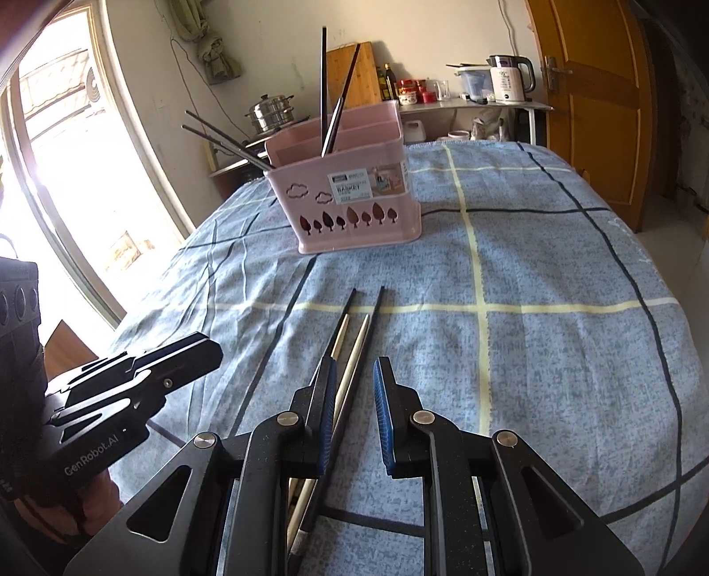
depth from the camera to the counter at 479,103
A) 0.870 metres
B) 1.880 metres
A)
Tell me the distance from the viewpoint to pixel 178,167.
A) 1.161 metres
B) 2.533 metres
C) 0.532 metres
A)
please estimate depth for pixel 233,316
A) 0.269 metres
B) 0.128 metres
A)
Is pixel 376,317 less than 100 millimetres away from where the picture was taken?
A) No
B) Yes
A)
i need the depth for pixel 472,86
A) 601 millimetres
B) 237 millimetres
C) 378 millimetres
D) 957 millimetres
D)
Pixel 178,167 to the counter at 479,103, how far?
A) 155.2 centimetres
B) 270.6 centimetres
A)
